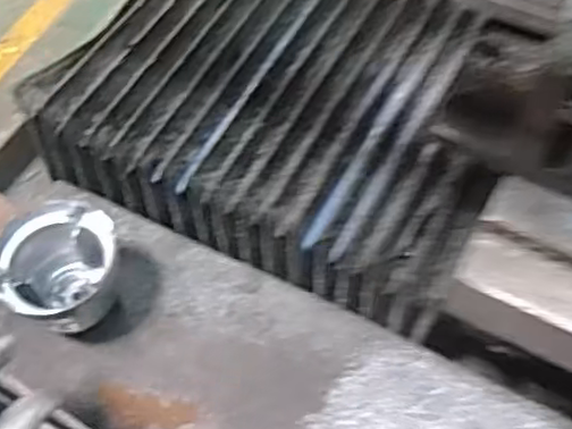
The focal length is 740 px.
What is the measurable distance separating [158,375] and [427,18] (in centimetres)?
37.3

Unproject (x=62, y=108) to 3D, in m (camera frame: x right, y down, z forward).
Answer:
(-0.181, -0.086, 0.594)

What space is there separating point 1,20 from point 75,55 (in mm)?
1243

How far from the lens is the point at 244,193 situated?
55.7 centimetres

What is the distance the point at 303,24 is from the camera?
25.34 inches

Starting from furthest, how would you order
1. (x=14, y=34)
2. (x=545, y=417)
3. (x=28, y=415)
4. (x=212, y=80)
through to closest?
(x=14, y=34) > (x=212, y=80) > (x=545, y=417) > (x=28, y=415)

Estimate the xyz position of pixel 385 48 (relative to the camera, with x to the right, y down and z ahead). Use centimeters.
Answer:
(8.4, -14.0, 62.8)

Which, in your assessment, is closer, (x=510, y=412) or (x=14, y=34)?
(x=510, y=412)

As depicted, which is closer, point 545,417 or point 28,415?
point 28,415

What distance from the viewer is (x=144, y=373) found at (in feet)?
1.879

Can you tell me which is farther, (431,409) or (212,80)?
(212,80)

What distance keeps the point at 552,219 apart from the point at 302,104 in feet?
0.762

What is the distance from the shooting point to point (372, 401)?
0.553 metres

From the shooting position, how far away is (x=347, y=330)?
23.44 inches

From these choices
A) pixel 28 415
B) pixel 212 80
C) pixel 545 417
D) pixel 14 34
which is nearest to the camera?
pixel 28 415

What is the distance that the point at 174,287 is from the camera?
23.89 inches

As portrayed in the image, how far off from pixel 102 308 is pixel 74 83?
7.47 inches

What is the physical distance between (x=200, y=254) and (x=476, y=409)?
0.251m

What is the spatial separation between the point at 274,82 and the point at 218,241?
14.0 centimetres

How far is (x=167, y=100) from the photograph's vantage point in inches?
23.75

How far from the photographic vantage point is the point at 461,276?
0.429 m

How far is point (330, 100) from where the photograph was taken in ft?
1.982

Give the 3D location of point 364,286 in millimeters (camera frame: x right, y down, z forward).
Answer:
(58, 53, 546)
